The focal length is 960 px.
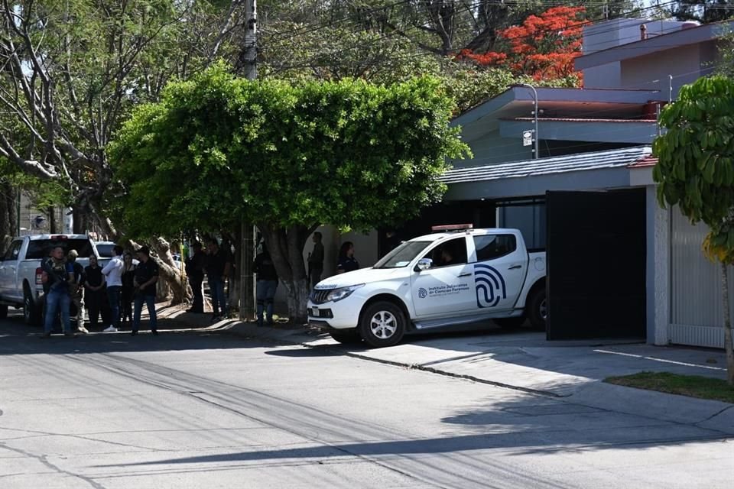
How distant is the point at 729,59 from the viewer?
13.9 metres

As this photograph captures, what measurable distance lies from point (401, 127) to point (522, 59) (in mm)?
24873

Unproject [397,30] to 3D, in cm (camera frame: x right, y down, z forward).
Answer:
(138, -953, 4281)

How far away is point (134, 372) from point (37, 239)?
1003 cm

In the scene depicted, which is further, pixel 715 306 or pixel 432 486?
pixel 715 306

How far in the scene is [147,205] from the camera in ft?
62.8

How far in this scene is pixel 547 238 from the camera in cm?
1603

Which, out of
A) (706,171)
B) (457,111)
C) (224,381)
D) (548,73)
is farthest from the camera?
(548,73)

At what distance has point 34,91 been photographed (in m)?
22.2

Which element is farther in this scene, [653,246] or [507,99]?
[507,99]

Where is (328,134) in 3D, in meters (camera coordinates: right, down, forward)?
(-0.73, -2.07, 18.19)

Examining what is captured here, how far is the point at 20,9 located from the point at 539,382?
615 inches

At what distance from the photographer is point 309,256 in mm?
24516

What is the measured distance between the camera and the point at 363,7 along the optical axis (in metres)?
38.7

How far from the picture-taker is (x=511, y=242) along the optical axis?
18.1 meters

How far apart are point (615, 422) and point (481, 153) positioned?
17.2m

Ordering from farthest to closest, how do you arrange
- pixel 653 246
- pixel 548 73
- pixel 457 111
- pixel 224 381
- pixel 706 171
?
pixel 548 73 > pixel 457 111 > pixel 653 246 > pixel 224 381 > pixel 706 171

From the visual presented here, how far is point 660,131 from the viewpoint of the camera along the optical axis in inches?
828

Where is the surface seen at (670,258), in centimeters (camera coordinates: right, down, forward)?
(497, 23, 1575)

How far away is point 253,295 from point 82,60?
695 cm

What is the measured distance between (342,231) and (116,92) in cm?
704

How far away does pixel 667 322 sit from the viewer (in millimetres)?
15734
